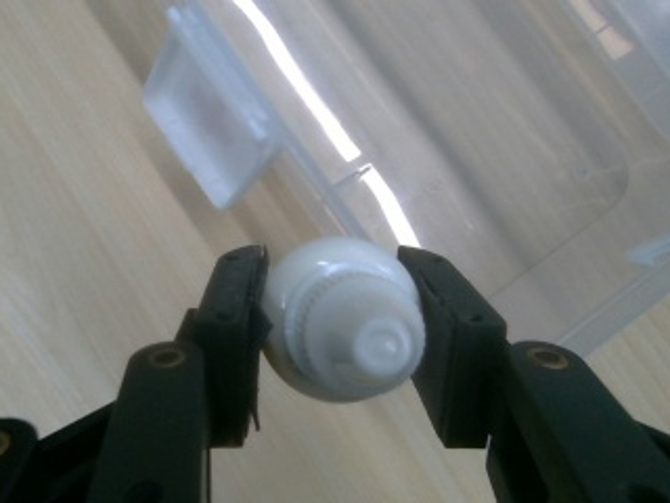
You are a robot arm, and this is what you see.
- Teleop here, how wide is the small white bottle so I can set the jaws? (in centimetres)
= 3
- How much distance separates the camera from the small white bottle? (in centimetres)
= 7
